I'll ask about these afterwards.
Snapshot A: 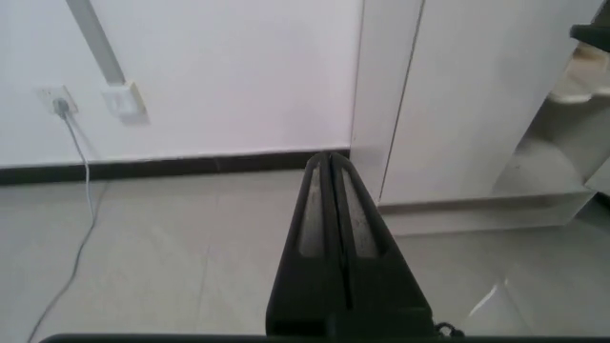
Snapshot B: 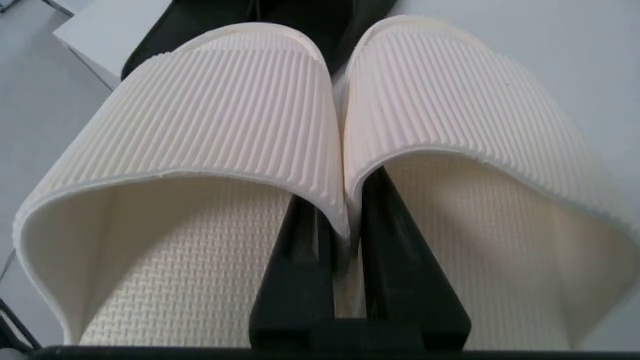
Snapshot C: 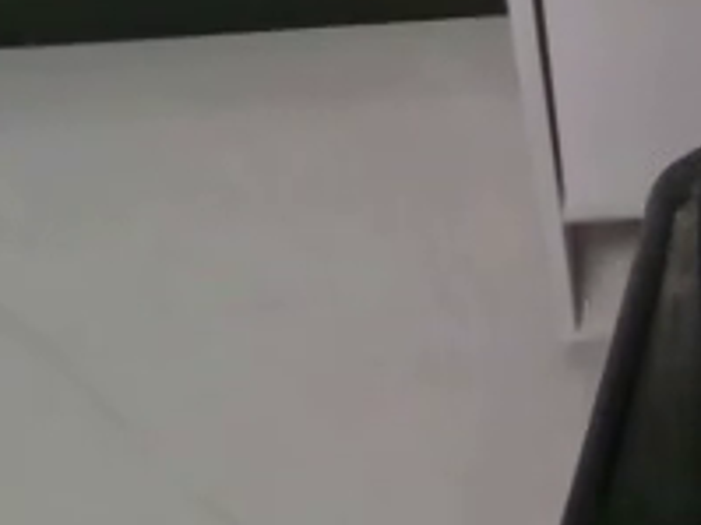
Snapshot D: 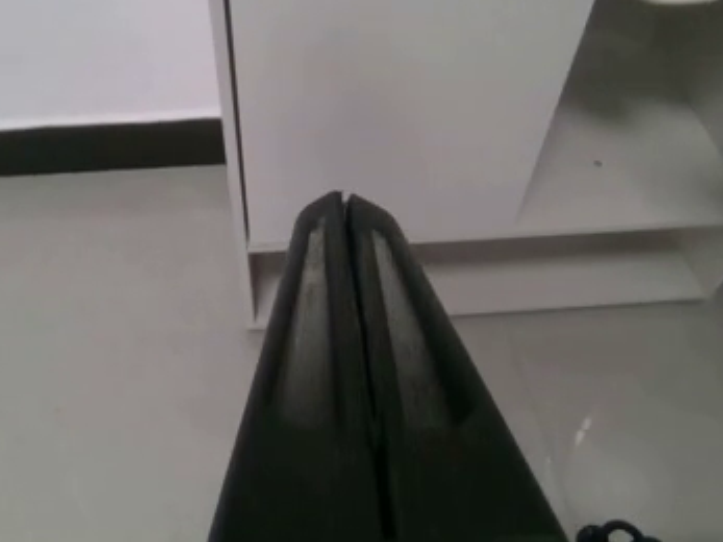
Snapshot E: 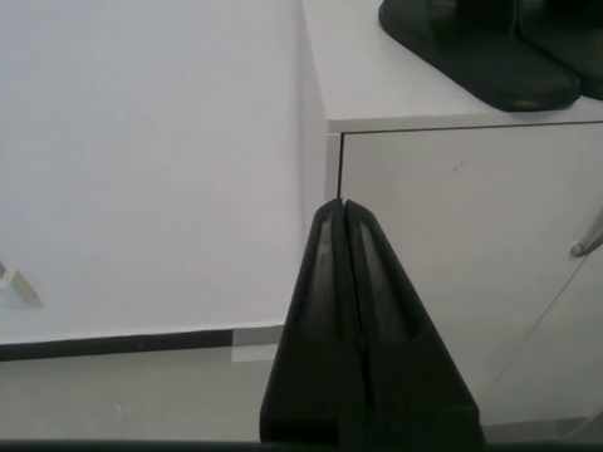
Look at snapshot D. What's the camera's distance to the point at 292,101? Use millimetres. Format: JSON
{"value_mm": 447}
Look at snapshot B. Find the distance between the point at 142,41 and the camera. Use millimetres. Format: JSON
{"value_mm": 320}
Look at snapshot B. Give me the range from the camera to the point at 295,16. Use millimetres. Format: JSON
{"value_mm": 366}
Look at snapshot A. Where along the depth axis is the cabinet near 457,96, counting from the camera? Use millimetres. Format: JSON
{"value_mm": 462}
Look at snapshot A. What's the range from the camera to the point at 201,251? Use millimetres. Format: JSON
{"value_mm": 678}
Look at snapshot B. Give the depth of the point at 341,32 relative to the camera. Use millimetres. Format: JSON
{"value_mm": 348}
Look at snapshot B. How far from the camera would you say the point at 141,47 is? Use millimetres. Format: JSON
{"value_mm": 318}
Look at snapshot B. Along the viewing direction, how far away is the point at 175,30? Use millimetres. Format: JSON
{"value_mm": 319}
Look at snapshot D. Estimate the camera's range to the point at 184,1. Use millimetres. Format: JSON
{"value_mm": 629}
